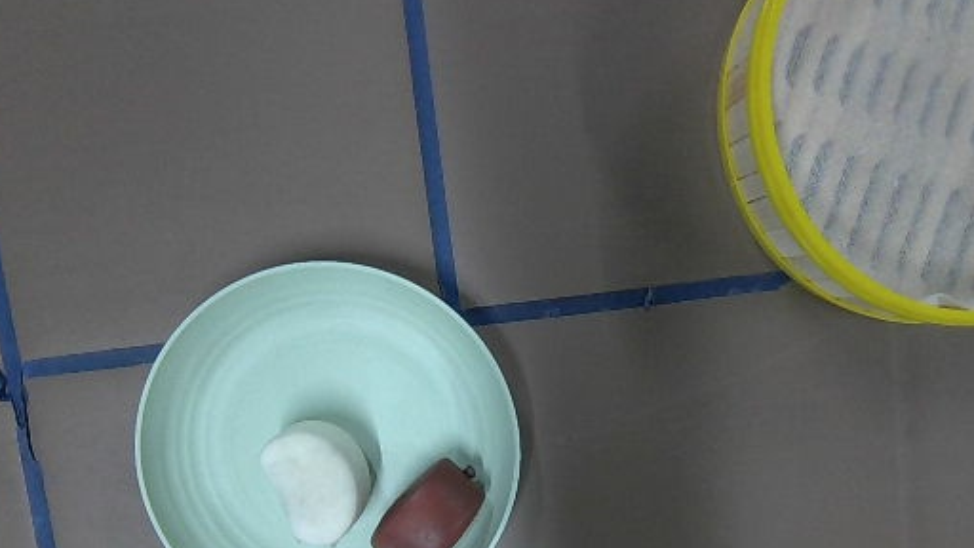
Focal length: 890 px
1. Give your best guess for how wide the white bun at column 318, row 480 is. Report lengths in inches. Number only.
1.8
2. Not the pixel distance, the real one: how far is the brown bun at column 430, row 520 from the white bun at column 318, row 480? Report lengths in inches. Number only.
2.3
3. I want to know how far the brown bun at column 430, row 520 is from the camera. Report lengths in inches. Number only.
17.4
